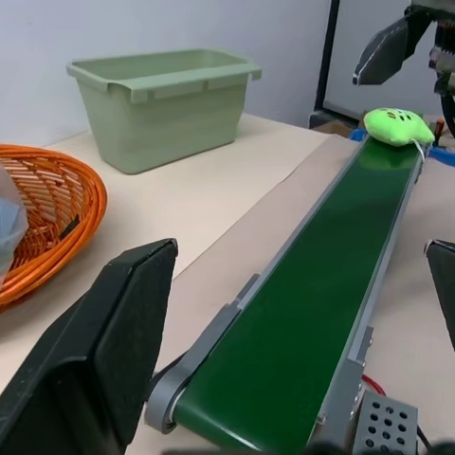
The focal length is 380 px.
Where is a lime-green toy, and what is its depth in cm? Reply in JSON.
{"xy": [398, 126], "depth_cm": 60.5}
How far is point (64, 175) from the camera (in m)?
0.435
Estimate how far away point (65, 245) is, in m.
0.326
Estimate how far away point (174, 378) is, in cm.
22.8
